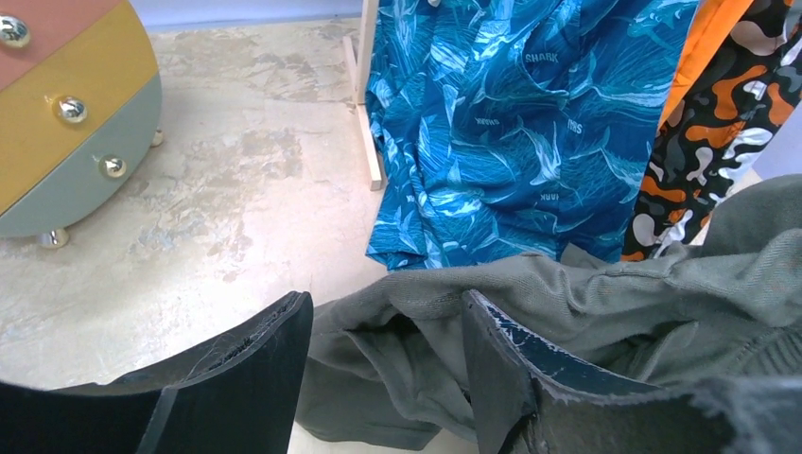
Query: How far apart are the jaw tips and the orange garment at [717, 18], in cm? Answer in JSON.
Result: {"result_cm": 33.9}
